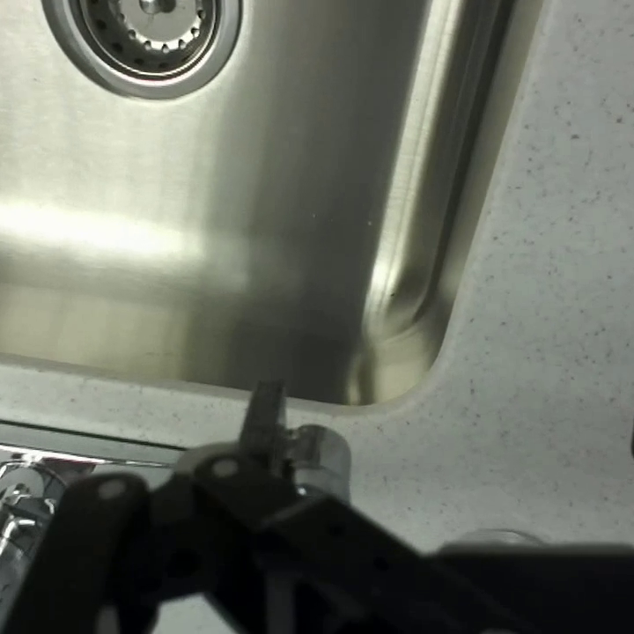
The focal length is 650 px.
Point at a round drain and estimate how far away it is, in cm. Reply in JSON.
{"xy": [149, 47], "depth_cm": 40.4}
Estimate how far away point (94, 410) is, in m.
0.331
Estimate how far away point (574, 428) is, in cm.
32.7
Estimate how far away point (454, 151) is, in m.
0.381
